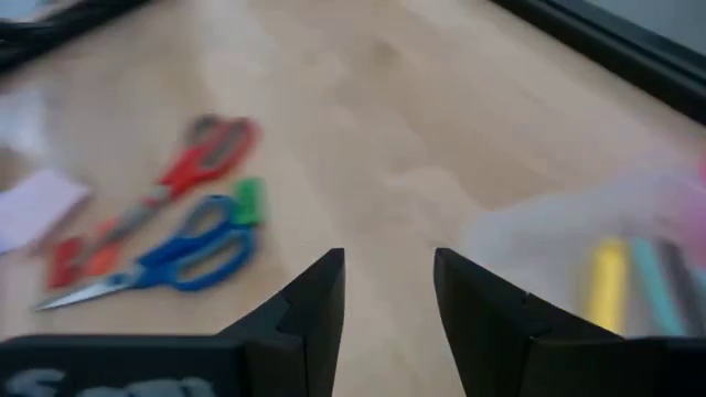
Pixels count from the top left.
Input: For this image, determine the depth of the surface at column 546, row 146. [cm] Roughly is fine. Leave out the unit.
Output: 26
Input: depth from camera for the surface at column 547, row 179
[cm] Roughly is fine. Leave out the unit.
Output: 25
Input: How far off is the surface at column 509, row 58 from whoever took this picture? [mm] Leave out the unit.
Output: 317
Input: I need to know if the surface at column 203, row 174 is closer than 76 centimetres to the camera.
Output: yes
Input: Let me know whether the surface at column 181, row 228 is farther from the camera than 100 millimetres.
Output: yes
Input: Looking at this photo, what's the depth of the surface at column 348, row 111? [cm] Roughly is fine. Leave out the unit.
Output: 33
